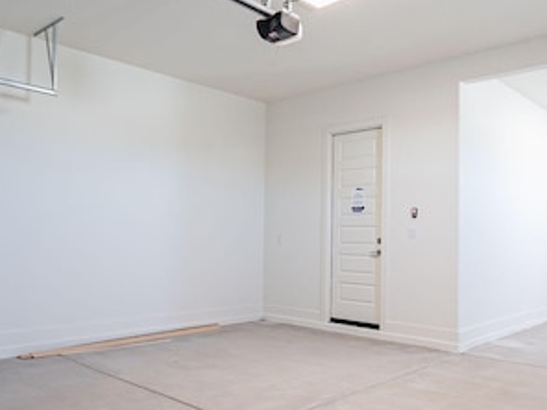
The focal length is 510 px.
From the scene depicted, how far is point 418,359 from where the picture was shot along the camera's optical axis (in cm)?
464

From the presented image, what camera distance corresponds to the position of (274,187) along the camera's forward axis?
6.87 m

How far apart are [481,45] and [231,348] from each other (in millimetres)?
3806

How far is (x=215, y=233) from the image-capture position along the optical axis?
6380mm

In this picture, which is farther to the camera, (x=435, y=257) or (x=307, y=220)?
(x=307, y=220)

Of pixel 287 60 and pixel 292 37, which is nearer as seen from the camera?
pixel 292 37

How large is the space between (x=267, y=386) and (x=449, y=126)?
321cm

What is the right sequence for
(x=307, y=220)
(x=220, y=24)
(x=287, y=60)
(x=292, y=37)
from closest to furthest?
1. (x=292, y=37)
2. (x=220, y=24)
3. (x=287, y=60)
4. (x=307, y=220)

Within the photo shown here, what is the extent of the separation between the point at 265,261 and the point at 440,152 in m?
2.79

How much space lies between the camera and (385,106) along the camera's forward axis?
5.77 metres

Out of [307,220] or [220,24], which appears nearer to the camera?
[220,24]

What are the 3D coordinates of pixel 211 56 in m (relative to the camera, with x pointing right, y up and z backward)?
(-0.63, 1.52, -5.31)

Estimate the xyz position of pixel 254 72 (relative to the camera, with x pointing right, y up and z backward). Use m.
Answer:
(-0.21, 1.48, -5.81)

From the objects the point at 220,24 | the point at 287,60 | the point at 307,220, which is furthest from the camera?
the point at 307,220

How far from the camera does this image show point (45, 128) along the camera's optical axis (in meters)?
5.02

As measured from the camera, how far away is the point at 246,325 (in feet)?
20.6

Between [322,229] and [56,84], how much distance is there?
131 inches

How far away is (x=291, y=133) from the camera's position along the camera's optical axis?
6743 mm

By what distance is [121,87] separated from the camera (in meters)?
5.61

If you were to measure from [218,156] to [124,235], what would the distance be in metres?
1.64

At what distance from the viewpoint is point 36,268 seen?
16.0 ft

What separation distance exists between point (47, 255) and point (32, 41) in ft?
6.76

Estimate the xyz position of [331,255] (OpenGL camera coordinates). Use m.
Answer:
(0.72, -0.63, -6.19)
